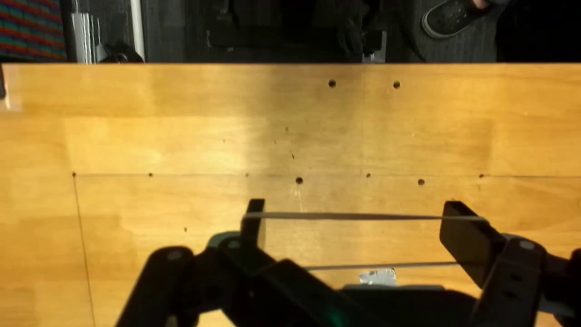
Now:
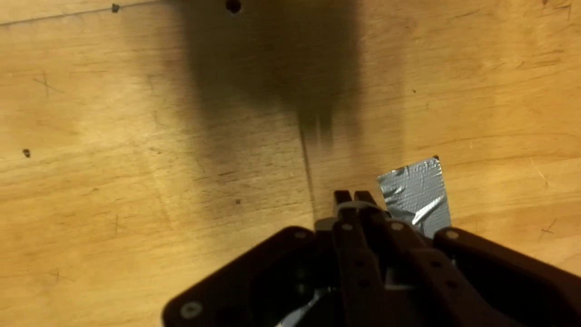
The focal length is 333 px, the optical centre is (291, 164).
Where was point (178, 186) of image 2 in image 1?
hidden
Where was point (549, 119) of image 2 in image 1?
hidden
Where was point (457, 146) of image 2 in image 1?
[405, 264]
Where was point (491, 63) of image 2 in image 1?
[424, 225]
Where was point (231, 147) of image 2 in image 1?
[284, 244]
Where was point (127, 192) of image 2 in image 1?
hidden
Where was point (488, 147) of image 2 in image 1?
[423, 269]
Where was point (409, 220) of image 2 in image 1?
hidden
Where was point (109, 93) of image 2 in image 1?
[232, 209]
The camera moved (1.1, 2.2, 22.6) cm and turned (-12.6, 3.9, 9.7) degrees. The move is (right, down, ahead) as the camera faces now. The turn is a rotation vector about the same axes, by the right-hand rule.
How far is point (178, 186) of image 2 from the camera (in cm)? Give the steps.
Match in image 1: hidden, so can't triangulate
Depth: about 24.0 cm
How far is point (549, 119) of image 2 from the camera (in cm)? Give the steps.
Match in image 1: hidden, so can't triangulate
Depth: about 24.6 cm
